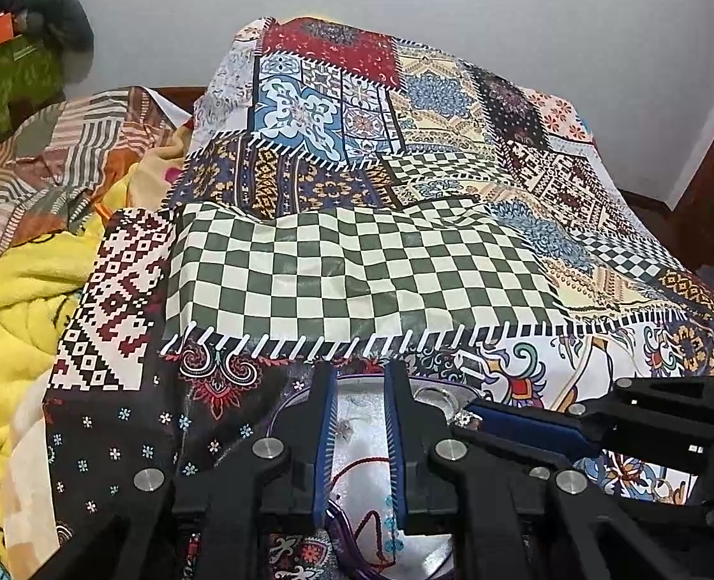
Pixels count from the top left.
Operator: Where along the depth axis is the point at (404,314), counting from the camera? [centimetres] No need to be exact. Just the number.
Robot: 22
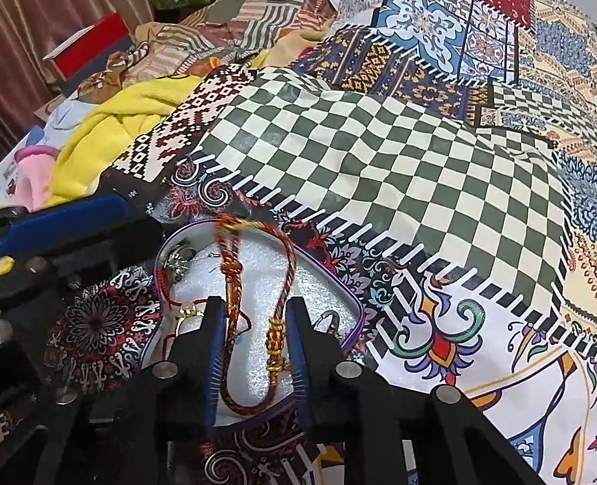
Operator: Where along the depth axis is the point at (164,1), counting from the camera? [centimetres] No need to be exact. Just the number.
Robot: 115
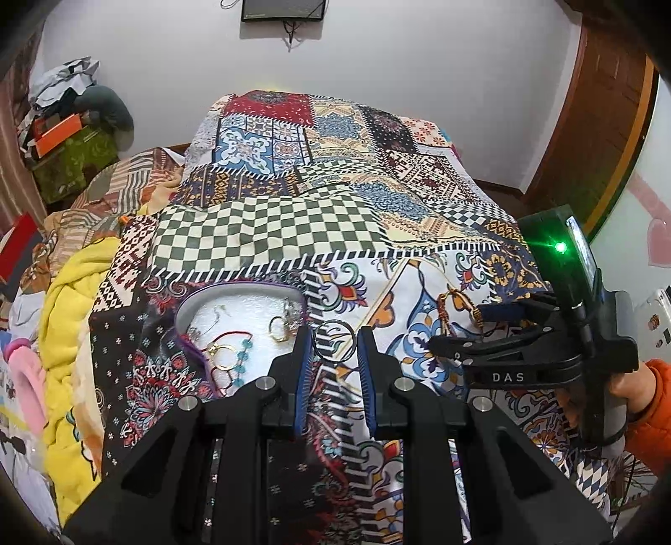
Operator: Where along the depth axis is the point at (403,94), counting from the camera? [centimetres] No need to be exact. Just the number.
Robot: 121
